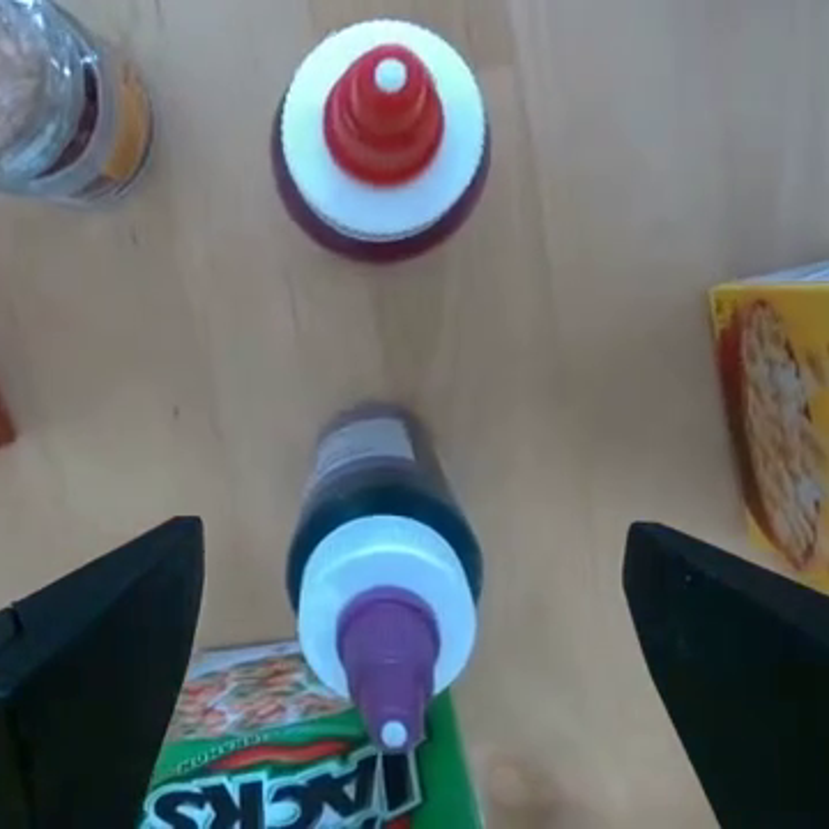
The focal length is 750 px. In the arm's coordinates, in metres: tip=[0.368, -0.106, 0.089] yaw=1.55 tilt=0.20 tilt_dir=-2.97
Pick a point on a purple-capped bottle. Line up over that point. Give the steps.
Purple-capped bottle: pixel (383, 576)
Going straight down, the gripper lands at: (412, 551)
Gap right in the picture ≈ -0.004 m
Gap up in the picture ≈ -0.003 m
Picture right, in the arm's axes = (cos(yaw), sin(yaw)) = (cos(1.55), sin(1.55)) = (0.021, 1.000)
Picture up, in the arm's axes = (-sin(yaw), cos(yaw)) = (-1.000, 0.021)
Move = gap right × picture right + gap up × picture up = -0.004 × (0.021, 1.000) + (-0.003) × (-1.000, 0.021) = (0.003, -0.004) m
Target = tip + move = (0.368, -0.106) + (0.003, -0.004) = (0.371, -0.110) m
Distance to move = √(0.003² + (-0.004)²) = 0.005 m
Lined up to begin with (within 0.02 m)? 0.005 < 0.02, so yes
